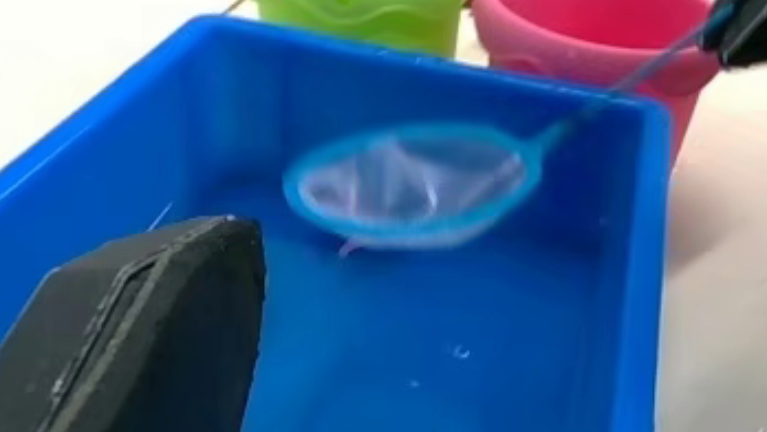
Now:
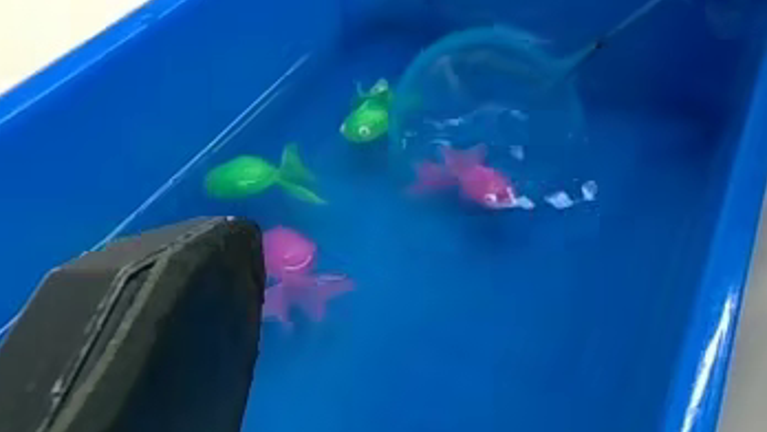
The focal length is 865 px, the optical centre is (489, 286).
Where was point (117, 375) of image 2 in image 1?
on the gripper
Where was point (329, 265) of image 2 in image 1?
out of view
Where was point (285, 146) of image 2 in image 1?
hidden
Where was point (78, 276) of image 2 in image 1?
on the gripper
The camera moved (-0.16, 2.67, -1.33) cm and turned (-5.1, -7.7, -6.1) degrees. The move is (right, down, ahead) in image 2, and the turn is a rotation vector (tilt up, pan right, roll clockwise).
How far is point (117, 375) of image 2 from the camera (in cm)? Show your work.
Same point in image 1: it moves with the camera, so can't triangulate
Depth ≈ 6.1 cm
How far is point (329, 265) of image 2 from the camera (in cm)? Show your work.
Same point in image 1: out of view, so can't triangulate
Depth ≈ 26.9 cm
